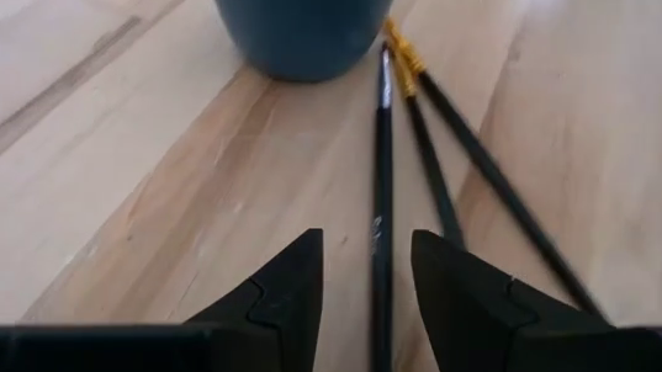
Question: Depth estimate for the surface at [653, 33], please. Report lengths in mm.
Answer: about 186 mm

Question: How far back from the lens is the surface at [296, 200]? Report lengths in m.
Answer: about 0.128 m

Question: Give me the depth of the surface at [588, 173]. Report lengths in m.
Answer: about 0.143 m

